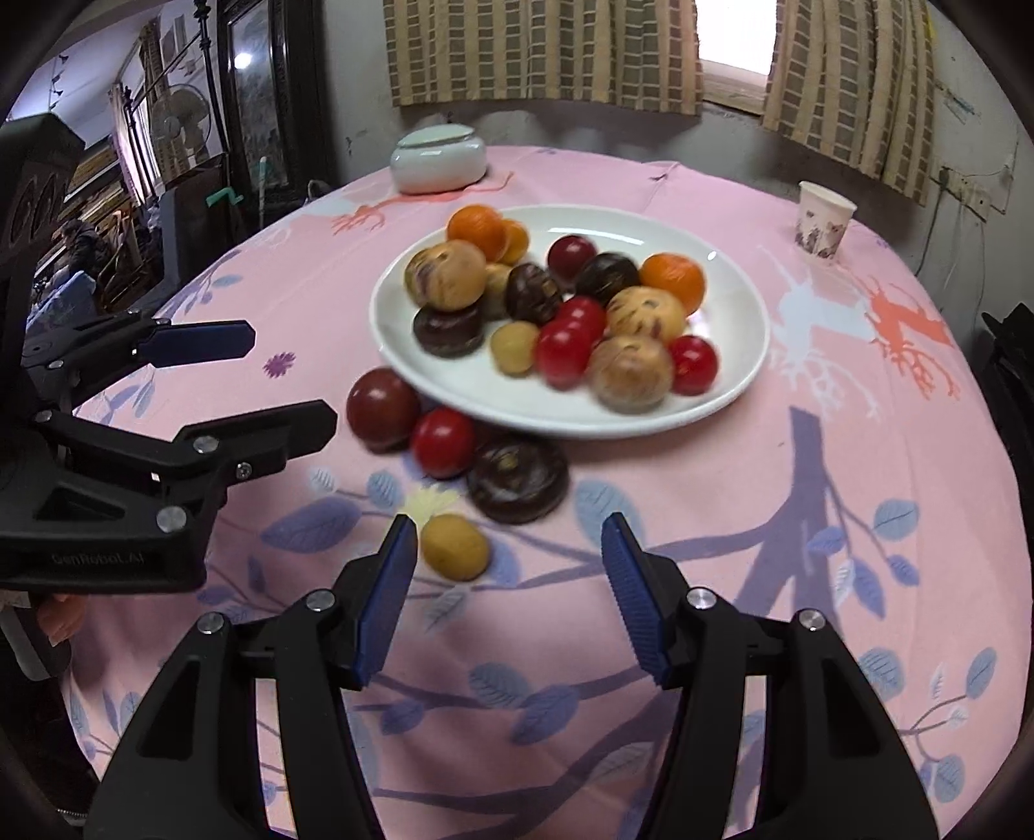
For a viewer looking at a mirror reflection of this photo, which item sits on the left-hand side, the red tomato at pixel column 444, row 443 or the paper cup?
the paper cup
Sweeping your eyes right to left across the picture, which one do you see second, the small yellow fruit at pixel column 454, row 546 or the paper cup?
the small yellow fruit
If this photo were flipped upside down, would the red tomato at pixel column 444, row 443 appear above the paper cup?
yes
